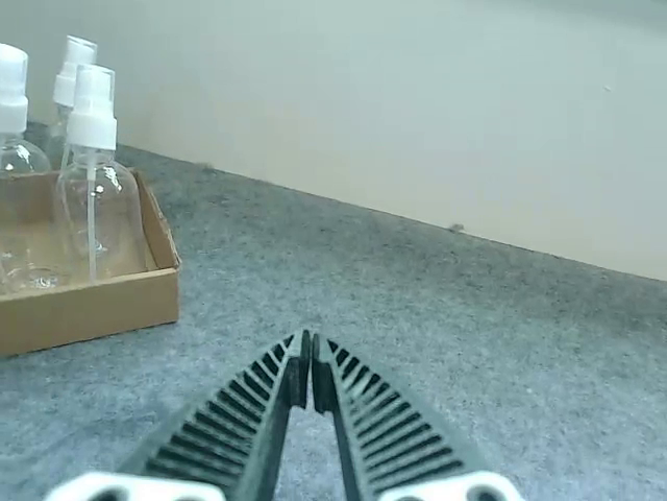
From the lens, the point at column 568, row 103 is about 15.3 in away.
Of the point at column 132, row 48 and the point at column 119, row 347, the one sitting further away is the point at column 132, row 48.
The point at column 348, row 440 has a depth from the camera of 3.6 in.
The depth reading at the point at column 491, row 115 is 16.0 in.
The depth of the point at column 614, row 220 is 16.5 in.
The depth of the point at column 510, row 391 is 11.6 in.
